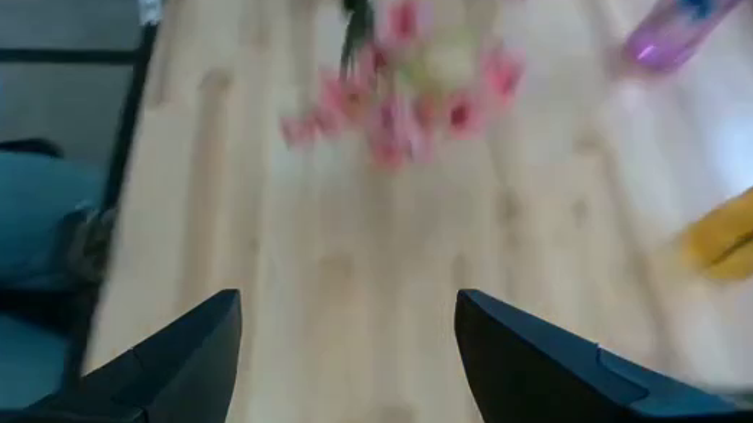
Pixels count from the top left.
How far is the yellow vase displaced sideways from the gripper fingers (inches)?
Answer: 13.2 inches right.
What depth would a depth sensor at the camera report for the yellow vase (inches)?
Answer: 15.2 inches.
